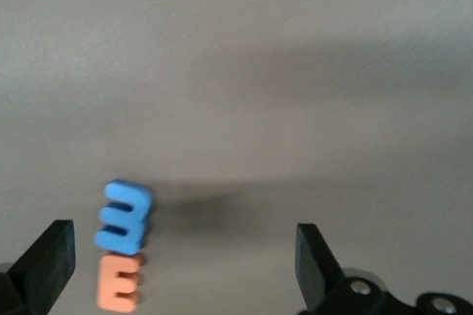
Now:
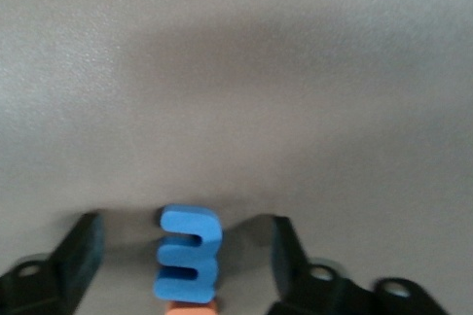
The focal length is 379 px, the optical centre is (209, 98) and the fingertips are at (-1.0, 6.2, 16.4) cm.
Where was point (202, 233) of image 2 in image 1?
[134, 203]
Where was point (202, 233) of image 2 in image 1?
[134, 203]
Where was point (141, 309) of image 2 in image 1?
[84, 252]
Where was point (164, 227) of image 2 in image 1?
[107, 194]
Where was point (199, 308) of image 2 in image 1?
[125, 258]
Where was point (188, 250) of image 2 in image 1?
[122, 214]
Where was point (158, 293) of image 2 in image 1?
[96, 243]
